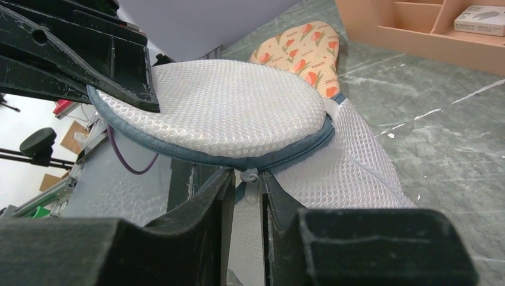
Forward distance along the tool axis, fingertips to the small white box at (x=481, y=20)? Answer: 22.3 cm
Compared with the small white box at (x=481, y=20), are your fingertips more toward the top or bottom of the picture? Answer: Bottom
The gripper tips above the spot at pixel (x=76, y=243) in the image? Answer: Yes
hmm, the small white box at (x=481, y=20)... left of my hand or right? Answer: Right
